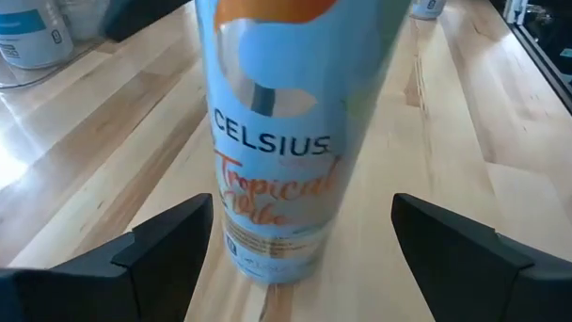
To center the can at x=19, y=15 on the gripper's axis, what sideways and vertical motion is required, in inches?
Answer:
left: 8.7 and up: 3.1
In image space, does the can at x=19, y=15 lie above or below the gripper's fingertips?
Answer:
above
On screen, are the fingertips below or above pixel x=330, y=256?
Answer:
above
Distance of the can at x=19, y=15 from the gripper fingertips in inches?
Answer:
11.4
